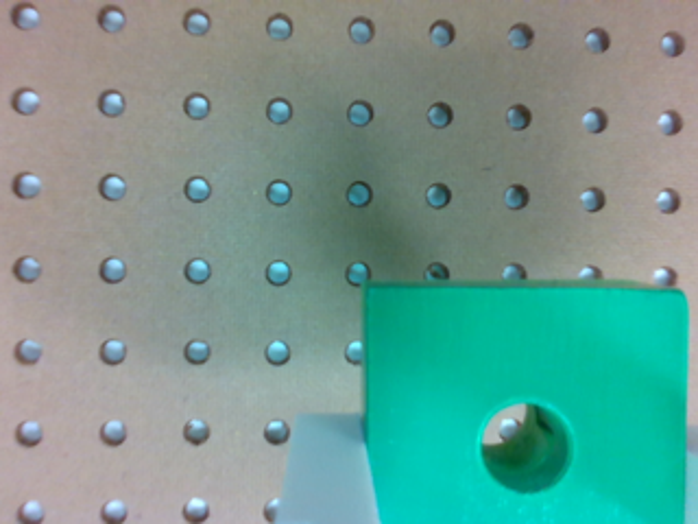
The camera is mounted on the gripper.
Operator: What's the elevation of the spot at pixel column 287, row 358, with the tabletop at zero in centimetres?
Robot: 0.0
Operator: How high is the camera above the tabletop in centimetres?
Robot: 20.6
